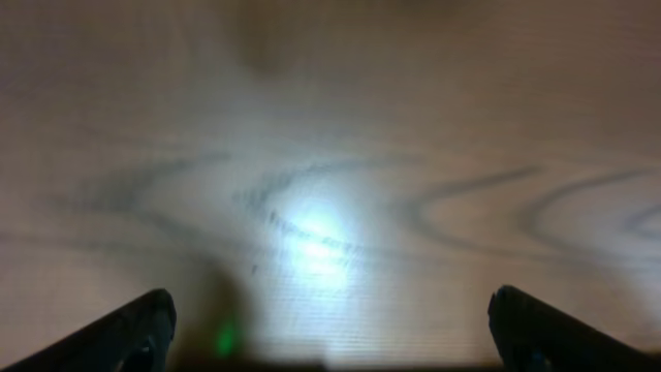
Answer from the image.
**Question:** For this image, is pixel (292, 214) less than 4 inches away from the camera? (Y/N)
**Answer:** N

**Question:** Determine whether pixel (184, 47) is positioned at a distance of less than 20 inches from the camera. (Y/N)
**Answer:** Y

**Question:** camera to pixel (149, 194) distance pls
Report lengths in inches.
**Answer:** 8.8 inches

**Question:** Work out which of pixel (488, 288) and pixel (520, 166) is closer to the camera.
**Answer:** pixel (520, 166)

**Question:** What distance is pixel (536, 148) from the camera at? Report lengths in inches.
**Answer:** 9.5 inches

**Question:** Estimate the distance from the camera to pixel (62, 330). Report lengths in inches.
**Answer:** 10.0 inches

